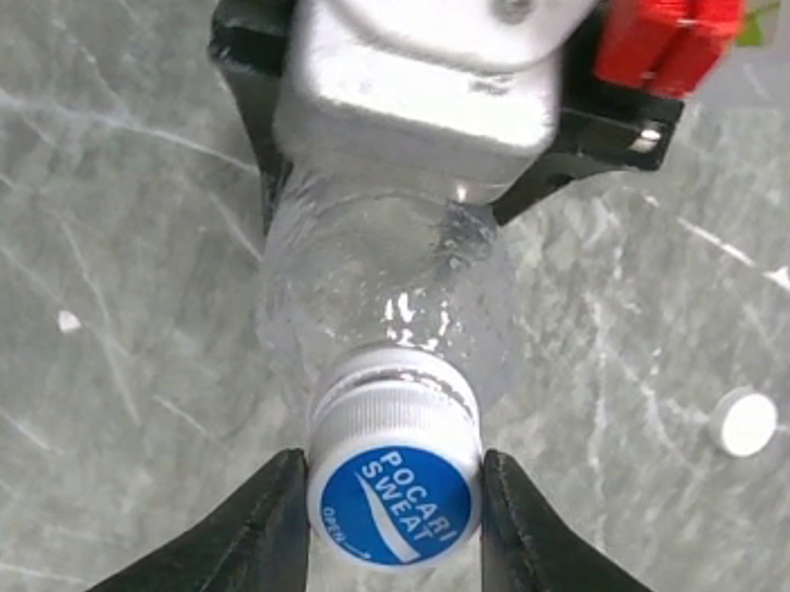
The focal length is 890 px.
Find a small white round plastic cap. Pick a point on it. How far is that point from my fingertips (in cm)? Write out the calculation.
Where the fingertips would meet: pixel (392, 474), depth ≈ 14.9 cm
Small white round plastic cap: pixel (746, 415), depth ≈ 52.0 cm
Ahead = object depth - fingertip depth = 52.0 - 14.9 = 37.1 cm
Right of the fingertips ≈ 19.5 cm
Down from the fingertips ≈ 1.2 cm
Total distance = √(ahead² + right² + down²) = √(37.1² + 19.5² + 1.2²) = 41.9 cm
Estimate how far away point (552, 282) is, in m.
0.457
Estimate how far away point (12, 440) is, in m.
0.381
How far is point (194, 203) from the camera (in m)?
0.381
